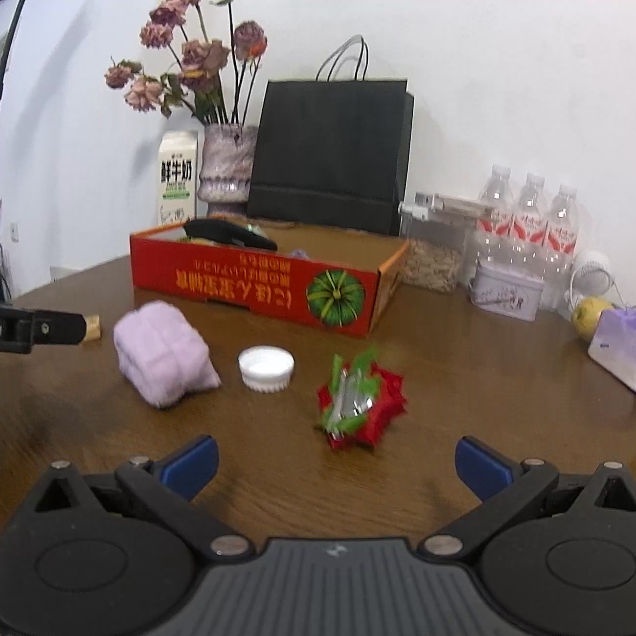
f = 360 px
Question: Judging from the image, how far is the red box at pixel (341, 290) from the white bottle cap at pixel (267, 367)? No need to be exact.
Answer: 0.12 m

Question: What's the white bottle cap at pixel (267, 367)'s width? No need to be exact.
Answer: 0.04 m

Question: Tell me which of the red box at pixel (341, 290) and the white bottle cap at pixel (267, 367) sits nearer to the lens.
Answer: The white bottle cap

Question: how far away is the lilac packet at pixel (631, 345) from the camera in this shot
No need to be exact.
Answer: 0.33 m

